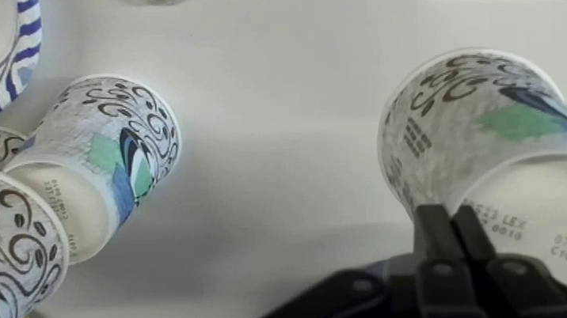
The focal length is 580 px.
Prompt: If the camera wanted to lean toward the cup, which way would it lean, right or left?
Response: left

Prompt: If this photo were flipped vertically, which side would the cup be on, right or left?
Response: left

